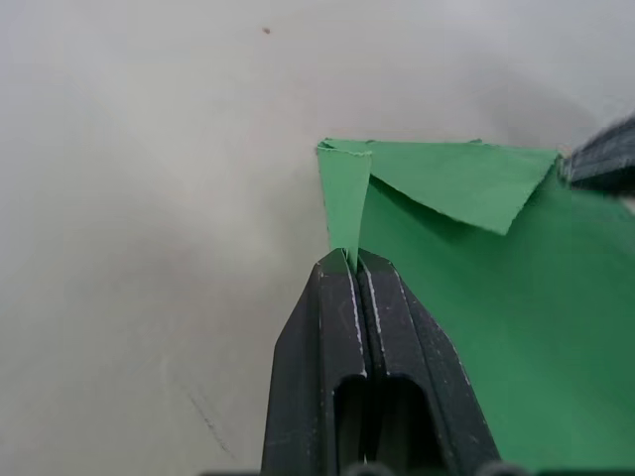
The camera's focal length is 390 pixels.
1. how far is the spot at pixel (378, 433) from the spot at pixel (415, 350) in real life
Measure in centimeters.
They're about 1.5 centimeters apart.
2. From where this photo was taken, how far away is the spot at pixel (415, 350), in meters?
I'd say 0.061 meters.
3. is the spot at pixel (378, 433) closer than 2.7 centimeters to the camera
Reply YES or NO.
NO
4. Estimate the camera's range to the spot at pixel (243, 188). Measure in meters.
I'd estimate 0.151 meters.
